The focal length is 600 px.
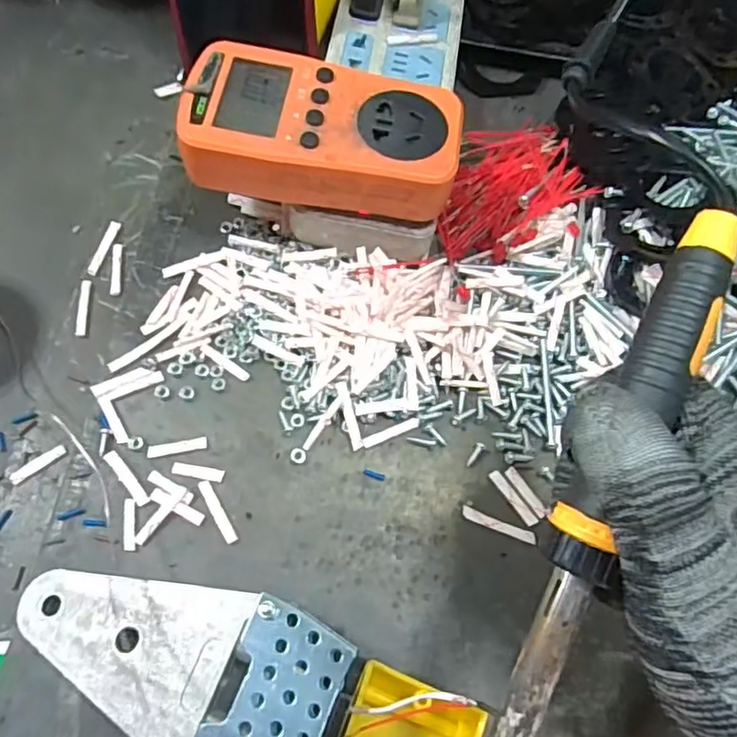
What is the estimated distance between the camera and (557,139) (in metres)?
0.363

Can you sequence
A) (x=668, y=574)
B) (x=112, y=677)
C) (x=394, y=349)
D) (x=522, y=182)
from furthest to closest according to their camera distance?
(x=522, y=182) > (x=394, y=349) > (x=112, y=677) > (x=668, y=574)

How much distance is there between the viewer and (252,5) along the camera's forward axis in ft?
1.345

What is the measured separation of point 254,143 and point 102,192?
0.415ft

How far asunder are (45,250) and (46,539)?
0.156 m

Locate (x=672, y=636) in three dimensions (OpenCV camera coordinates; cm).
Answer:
(7.9, 7.0, 15.7)

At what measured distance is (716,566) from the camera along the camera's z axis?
15.1 cm

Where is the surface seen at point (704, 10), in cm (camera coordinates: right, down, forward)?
(22.7, -24.2, 40.7)

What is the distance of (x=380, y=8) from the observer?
1.194 feet

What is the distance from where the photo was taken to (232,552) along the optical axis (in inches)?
10.59

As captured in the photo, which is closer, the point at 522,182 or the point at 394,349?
the point at 394,349

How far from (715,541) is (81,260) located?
12.47 inches

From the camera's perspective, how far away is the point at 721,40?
1.309ft

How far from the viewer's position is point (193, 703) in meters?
0.228

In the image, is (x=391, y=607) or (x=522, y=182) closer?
(x=391, y=607)

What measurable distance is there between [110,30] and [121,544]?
33.2 cm

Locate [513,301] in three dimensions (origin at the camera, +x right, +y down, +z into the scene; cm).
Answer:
(7.8, -3.6, 32.4)

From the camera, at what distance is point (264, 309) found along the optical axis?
311mm

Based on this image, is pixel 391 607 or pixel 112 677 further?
pixel 391 607

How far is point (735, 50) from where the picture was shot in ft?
1.286

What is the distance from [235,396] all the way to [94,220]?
135 millimetres

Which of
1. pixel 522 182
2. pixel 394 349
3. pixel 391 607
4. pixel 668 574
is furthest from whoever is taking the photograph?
pixel 522 182

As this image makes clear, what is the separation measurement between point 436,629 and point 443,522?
0.151 ft
